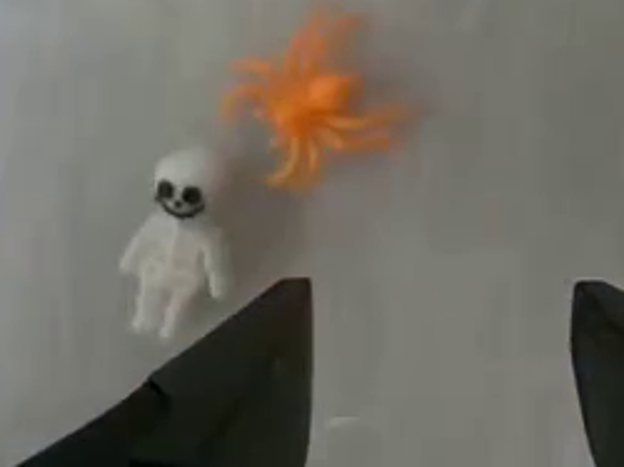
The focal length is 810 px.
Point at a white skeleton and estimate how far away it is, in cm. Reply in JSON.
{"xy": [173, 258], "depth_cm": 15.4}
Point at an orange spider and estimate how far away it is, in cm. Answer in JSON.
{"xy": [295, 91], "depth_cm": 14.1}
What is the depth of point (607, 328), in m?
0.09
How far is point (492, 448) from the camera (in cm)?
14.8
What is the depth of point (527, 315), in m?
0.14
